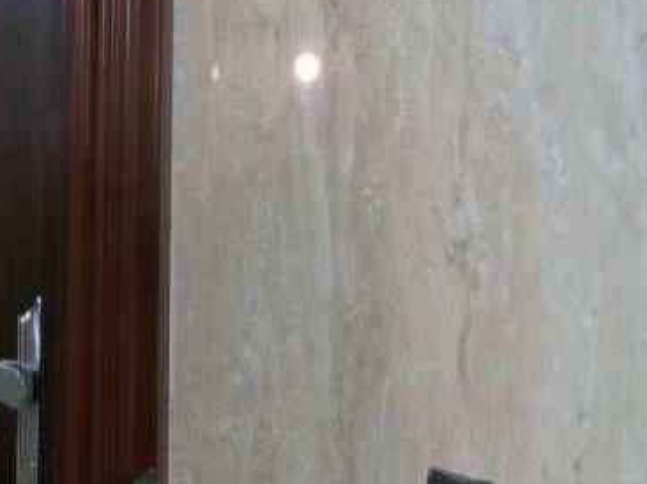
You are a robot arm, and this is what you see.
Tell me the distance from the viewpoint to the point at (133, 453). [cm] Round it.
It's about 26 cm away.
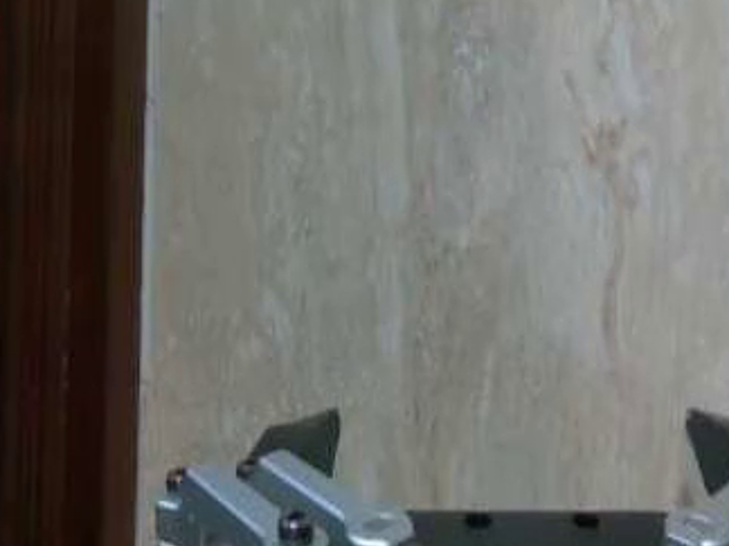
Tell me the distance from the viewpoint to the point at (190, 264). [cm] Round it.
It's about 24 cm away.
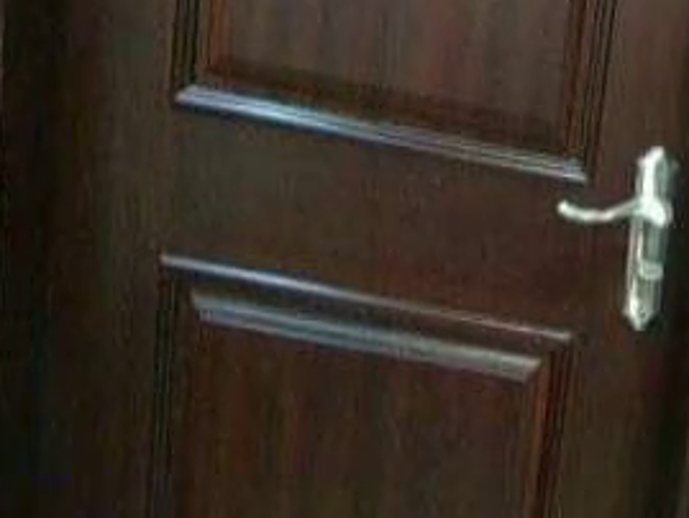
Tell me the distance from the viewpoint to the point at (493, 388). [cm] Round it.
It's about 85 cm away.
